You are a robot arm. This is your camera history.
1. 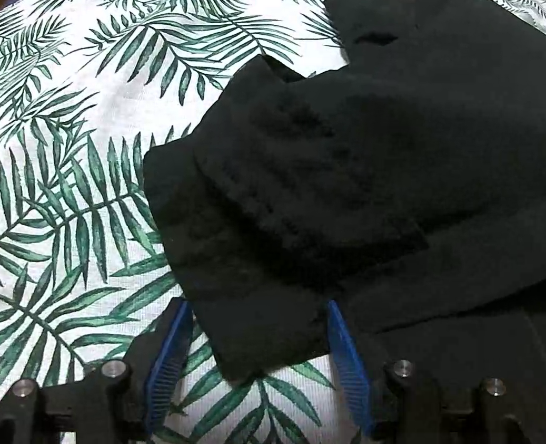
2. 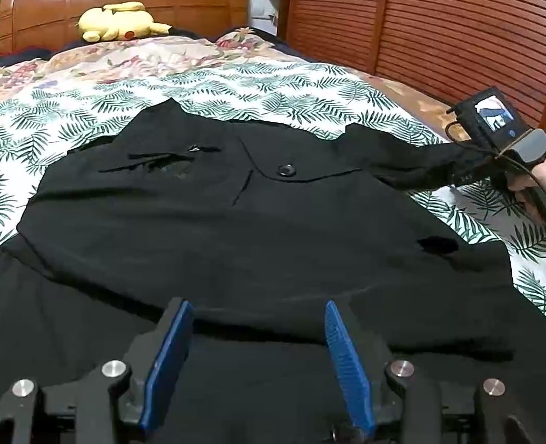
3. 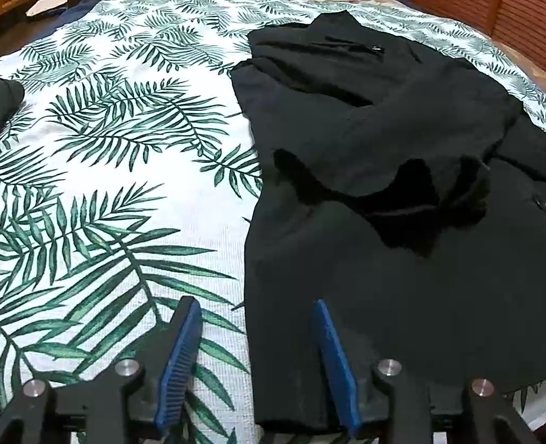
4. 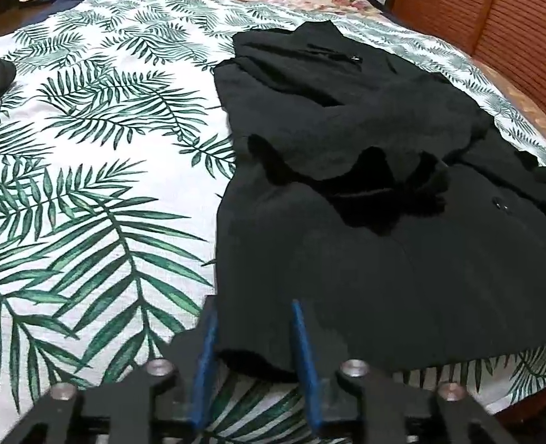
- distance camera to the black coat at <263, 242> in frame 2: 31.0 centimetres.
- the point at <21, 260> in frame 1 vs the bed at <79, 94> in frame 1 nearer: The point at <21, 260> in frame 1.
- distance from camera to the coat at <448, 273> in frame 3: 15.3 centimetres.
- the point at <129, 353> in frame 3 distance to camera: 11.1 centimetres.
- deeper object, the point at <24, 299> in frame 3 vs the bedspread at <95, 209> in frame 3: The bedspread at <95, 209> in frame 3.
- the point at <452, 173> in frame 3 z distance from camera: 15.5 centimetres.
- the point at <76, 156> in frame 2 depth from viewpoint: 39.7 centimetres.
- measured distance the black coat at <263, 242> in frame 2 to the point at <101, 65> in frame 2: 123.9 centimetres.
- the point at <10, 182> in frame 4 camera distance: 16.3 centimetres.
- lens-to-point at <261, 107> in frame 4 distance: 28.5 centimetres.
